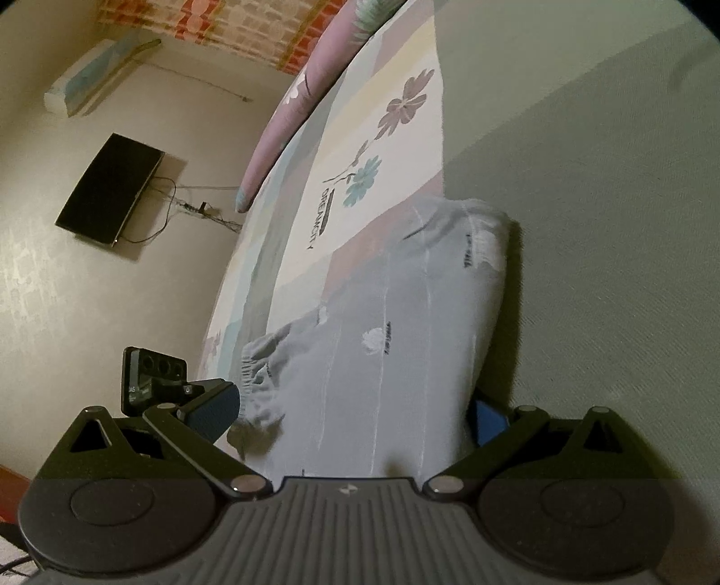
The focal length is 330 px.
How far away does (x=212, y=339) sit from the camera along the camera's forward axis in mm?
1113

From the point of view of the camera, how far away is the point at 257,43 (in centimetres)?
199.6

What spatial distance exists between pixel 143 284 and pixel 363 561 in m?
2.05

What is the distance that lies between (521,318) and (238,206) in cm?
159.0

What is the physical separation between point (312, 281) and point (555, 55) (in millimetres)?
341

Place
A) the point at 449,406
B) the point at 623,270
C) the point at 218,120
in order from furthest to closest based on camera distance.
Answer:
the point at 218,120
the point at 449,406
the point at 623,270

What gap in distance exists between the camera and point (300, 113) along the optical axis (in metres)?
0.94

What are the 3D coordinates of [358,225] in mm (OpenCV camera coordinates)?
(7, -88, 339)

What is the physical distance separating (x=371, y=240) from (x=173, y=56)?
10.536 ft

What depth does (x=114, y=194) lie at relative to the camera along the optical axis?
1582mm

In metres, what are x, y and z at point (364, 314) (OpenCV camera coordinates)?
(0.009, 0.003, 0.237)

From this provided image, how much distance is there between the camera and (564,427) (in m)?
0.07

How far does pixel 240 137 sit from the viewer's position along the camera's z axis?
2186 mm

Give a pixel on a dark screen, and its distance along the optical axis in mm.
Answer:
[110,189], 1573 mm

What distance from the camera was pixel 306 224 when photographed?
1.649 ft

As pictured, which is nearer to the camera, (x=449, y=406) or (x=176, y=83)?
(x=449, y=406)

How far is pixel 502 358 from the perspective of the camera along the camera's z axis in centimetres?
14.1

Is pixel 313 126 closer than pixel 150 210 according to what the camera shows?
Yes
